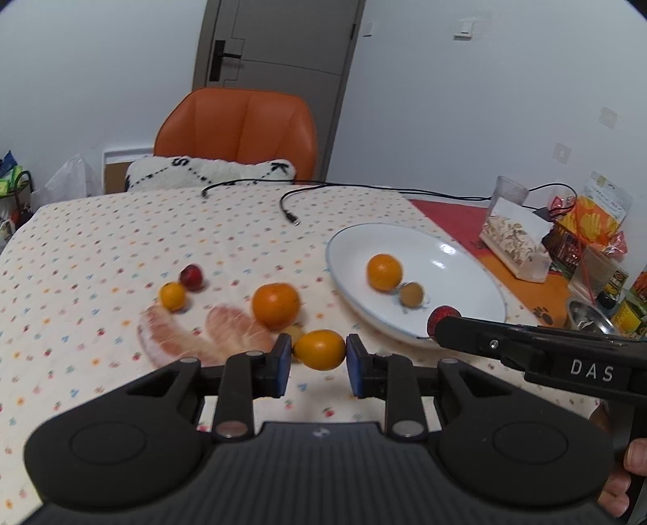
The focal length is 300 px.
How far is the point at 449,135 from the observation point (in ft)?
3.300

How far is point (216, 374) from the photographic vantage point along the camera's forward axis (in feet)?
0.324

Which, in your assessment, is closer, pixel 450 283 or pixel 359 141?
pixel 450 283

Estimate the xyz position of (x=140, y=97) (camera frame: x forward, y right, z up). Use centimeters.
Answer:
(116.5, -93.9, 89.6)

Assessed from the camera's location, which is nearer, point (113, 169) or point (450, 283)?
point (450, 283)

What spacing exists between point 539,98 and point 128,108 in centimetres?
179.0

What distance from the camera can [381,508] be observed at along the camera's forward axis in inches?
1.42

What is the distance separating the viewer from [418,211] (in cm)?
56.0

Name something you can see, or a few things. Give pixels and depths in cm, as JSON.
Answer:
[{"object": "small orange kumquat", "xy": [320, 350], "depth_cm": 15.0}, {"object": "small orange fruit", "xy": [173, 296], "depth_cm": 23.6}, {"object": "white cushion", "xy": [205, 171], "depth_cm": 72.1}, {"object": "small brown fruit", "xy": [412, 294], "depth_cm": 29.5}, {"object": "orange chair", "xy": [238, 129], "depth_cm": 80.4}, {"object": "red fruit", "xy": [191, 276], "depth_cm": 26.0}]

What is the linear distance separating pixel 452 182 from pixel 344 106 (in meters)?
0.950

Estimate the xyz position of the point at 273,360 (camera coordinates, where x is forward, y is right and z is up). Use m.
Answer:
(0.117, -0.019, -0.037)

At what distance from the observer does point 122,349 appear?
0.196m

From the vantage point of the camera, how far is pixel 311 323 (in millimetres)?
268

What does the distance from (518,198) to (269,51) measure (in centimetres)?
147.0

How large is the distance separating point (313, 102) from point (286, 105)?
950 mm

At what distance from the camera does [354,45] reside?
4.661ft

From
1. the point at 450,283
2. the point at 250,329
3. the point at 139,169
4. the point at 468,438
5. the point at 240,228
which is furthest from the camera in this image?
the point at 139,169

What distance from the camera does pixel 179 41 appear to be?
1.072 meters
